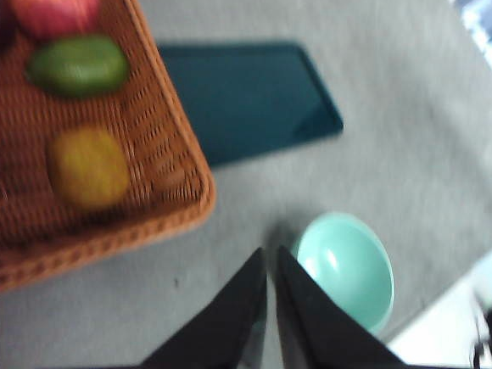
Relative to the green fruit at (81, 67), is the camera's pointing error a leftward one?
[A] yes
[B] no
[B]

A hand reaching in from which edge of the photo is less likely to knock the green fruit at (81, 67), left or right?
[A] right
[B] left
[A]

